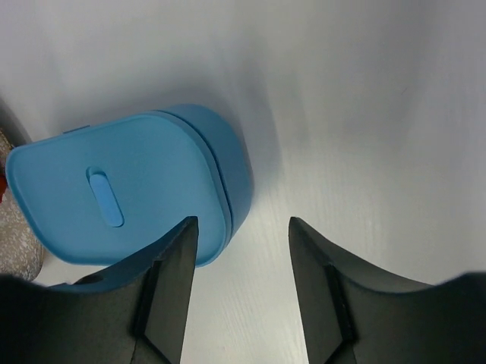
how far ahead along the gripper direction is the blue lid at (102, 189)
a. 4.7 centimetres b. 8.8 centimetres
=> a. 4.7 centimetres
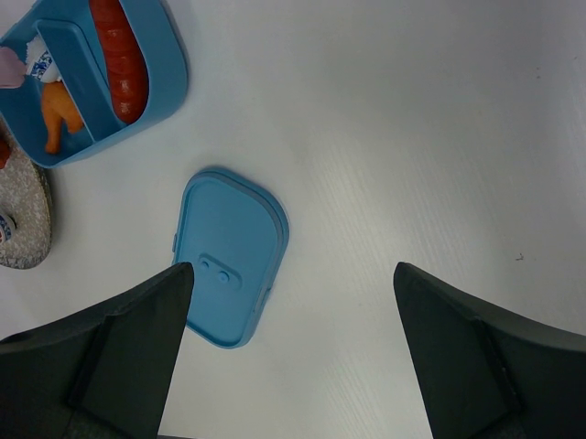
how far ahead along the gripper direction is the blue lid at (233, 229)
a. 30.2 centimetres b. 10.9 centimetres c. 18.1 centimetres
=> b. 10.9 centimetres
